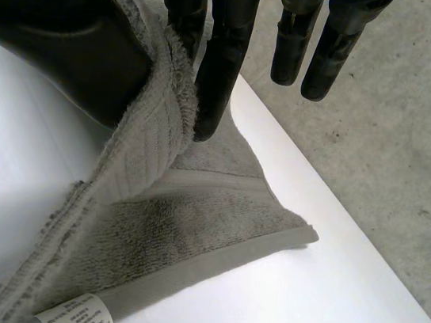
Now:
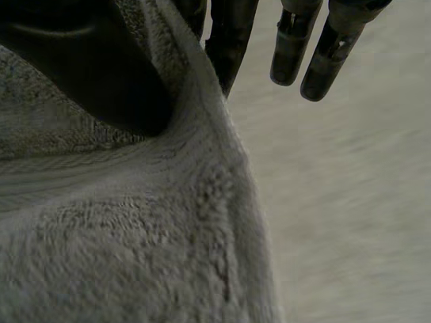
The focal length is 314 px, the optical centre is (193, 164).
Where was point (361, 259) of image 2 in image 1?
out of view
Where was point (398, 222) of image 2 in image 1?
out of view
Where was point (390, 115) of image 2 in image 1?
out of view
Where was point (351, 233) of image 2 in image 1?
out of view
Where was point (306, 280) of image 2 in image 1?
out of view
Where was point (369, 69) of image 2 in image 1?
out of view
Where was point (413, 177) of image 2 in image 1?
out of view
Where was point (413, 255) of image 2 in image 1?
out of view
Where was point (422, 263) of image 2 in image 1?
out of view
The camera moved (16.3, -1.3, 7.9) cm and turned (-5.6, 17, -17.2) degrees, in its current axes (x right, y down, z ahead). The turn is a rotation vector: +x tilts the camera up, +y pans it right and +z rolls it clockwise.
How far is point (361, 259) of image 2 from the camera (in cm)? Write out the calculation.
In image 1: out of view, so can't triangulate
Depth ≈ 49.9 cm
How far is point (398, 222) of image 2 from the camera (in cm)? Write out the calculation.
In image 1: out of view, so can't triangulate
Depth ≈ 47.9 cm
